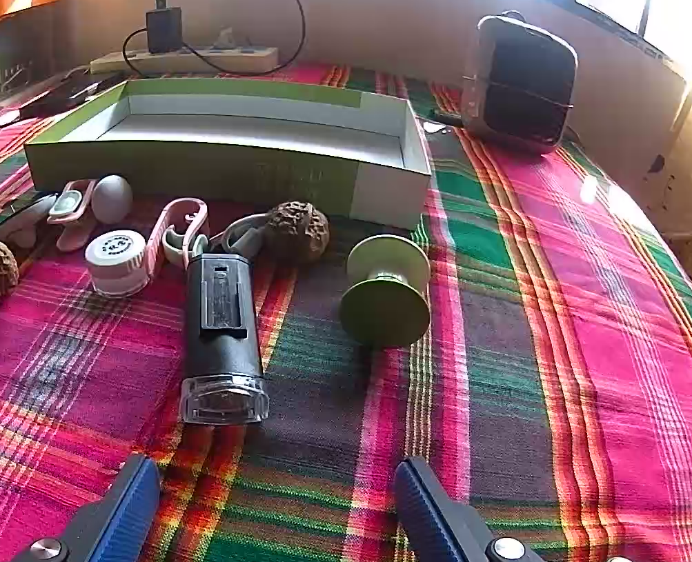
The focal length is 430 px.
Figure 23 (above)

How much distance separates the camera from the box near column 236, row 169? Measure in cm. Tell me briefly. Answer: Roughly 21.3 cm.
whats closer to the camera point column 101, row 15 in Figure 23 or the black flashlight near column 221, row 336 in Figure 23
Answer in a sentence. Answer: The black flashlight near column 221, row 336 in Figure 23 sits closer.
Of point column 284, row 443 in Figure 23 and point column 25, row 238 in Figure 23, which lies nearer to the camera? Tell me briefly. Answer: The closer one is point column 284, row 443 in Figure 23.
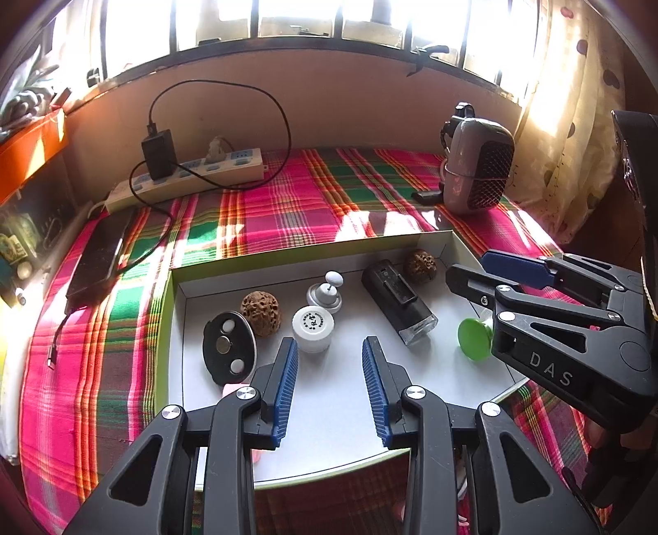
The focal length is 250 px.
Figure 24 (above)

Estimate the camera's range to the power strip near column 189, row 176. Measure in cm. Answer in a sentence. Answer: The camera is 28.8 cm from the power strip near column 189, row 176.
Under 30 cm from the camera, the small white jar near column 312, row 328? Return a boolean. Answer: true
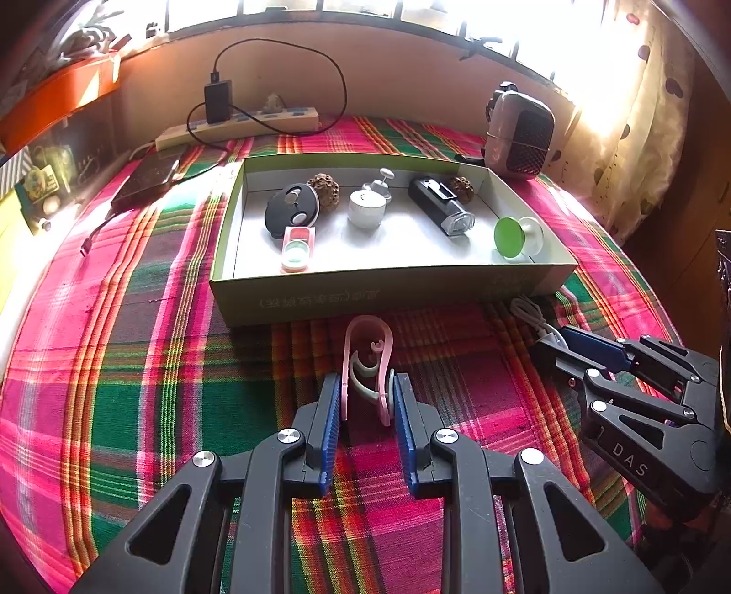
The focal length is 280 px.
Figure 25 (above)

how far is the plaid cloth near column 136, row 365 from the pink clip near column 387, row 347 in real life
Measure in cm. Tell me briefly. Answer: Around 13.6 cm.
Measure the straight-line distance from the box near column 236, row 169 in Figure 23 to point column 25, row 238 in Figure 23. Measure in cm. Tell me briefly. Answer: Around 11.8 cm.
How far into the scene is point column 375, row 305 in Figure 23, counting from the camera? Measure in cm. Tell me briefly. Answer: It's 15.1 cm away.
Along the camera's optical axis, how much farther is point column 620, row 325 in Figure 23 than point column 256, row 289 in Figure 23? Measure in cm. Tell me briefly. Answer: Looks like 3.2 cm.
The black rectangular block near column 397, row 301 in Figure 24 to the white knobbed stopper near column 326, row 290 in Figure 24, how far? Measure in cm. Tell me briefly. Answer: It comes to 5.0 cm.
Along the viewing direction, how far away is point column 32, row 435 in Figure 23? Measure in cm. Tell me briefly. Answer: 10.6 cm, roughly.
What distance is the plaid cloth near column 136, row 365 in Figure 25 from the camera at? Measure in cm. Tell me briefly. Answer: 11.5 cm.
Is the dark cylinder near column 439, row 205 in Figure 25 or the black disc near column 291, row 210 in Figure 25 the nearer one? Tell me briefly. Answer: It's the black disc.
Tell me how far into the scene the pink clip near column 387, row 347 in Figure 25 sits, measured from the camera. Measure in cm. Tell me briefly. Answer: I'd say 12.4 cm.
